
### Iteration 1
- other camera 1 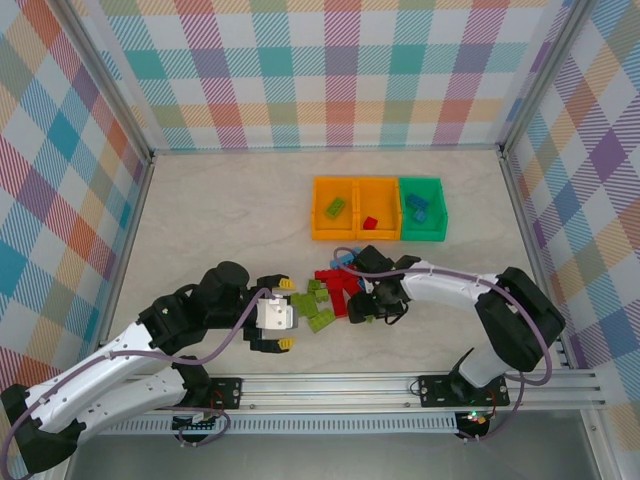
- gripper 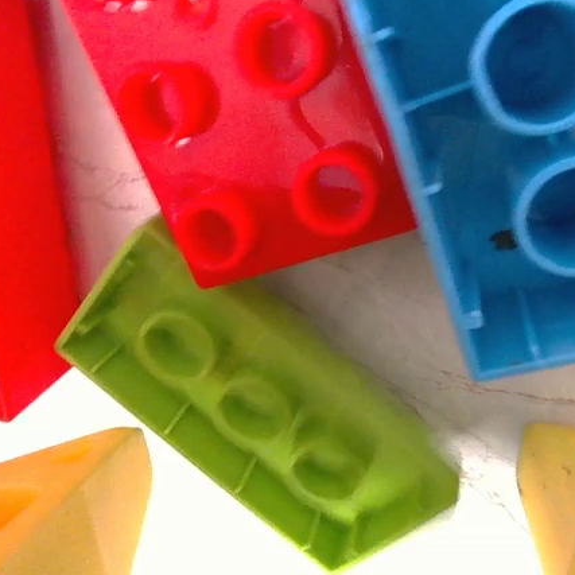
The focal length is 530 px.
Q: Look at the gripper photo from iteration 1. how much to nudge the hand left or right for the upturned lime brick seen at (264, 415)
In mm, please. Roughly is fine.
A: Left: 11 mm
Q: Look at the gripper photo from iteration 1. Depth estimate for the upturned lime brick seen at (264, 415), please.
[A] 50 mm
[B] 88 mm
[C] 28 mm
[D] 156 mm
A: B

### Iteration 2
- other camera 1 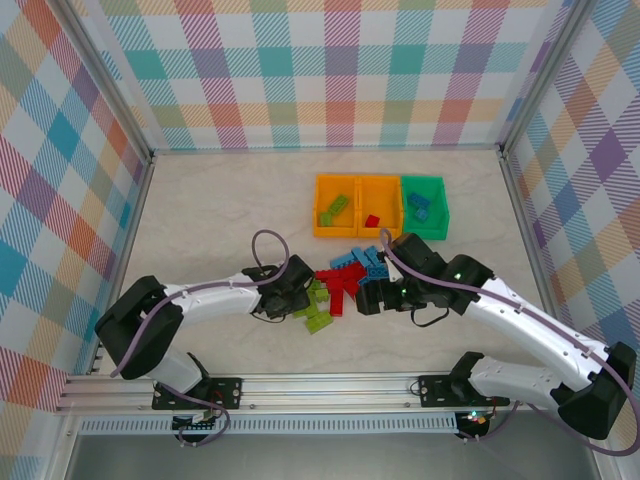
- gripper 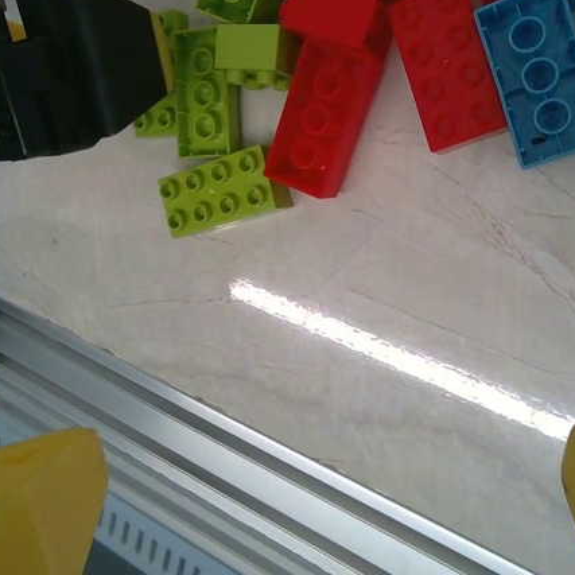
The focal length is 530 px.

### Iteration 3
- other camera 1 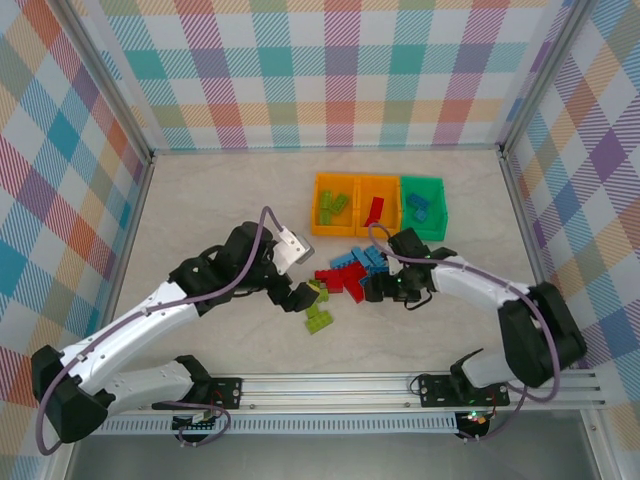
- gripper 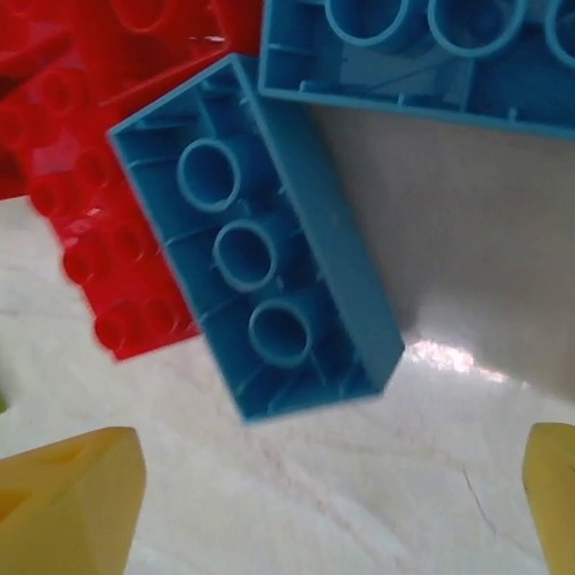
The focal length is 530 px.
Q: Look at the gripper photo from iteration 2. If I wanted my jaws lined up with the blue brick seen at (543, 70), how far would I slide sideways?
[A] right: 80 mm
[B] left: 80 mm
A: A
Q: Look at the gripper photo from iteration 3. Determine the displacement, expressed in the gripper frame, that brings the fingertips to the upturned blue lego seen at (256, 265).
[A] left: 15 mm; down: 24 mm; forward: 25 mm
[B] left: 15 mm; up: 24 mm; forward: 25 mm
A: B
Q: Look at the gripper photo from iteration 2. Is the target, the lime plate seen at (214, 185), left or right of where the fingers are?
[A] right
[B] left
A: B
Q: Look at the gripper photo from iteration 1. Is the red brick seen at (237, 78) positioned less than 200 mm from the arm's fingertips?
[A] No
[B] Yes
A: B
